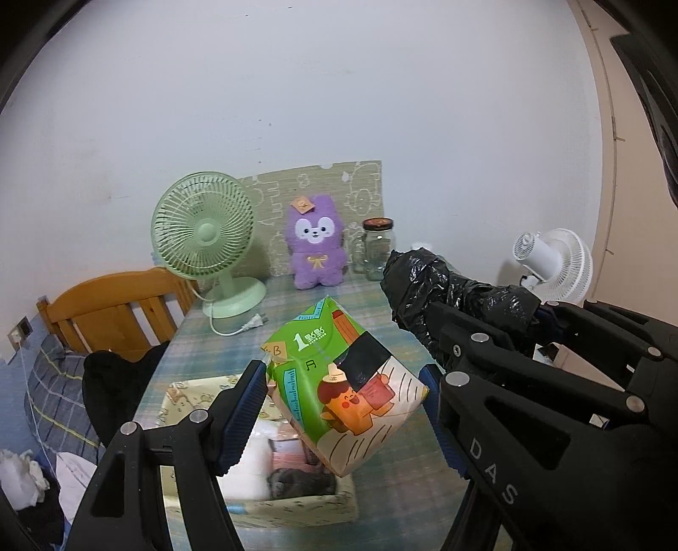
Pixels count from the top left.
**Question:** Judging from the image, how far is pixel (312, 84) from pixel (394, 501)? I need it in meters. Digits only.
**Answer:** 0.79

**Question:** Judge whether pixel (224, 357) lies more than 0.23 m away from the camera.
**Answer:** yes

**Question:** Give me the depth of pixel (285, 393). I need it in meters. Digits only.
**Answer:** 0.10

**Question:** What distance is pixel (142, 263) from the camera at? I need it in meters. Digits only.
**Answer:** 0.62

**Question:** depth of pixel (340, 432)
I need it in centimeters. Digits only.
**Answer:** 9

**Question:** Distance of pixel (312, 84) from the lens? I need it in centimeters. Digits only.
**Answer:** 48

